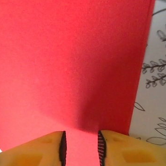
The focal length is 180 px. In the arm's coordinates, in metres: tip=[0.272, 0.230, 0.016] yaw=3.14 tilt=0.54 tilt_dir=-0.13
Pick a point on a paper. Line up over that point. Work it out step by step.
Paper: pixel (60, 42)
Going straight down, the gripper lands at: (87, 132)
Gap right in the image ≈ -0.014 m
Gap up in the image ≈ 0.048 m
Image right, in the arm's axes = (cos(yaw), sin(yaw)) = (cos(3.14), sin(3.14)) = (-1.000, 0.002)
Image up, in the arm's axes = (-sin(yaw), cos(yaw)) = (-0.002, -1.000)
Move = gap right × image right + gap up × image up = -0.014 × (-1.000, 0.002) + 0.048 × (-0.002, -1.000) = (0.014, -0.048) m
Goal = tip + move = (0.272, 0.230) + (0.014, -0.048) = (0.286, 0.182) m
Length of the move = √(0.014² + (-0.048)²) = 0.050 m
Lined up already (within 0.02 m)? 0.050 ≥ 0.02, so no
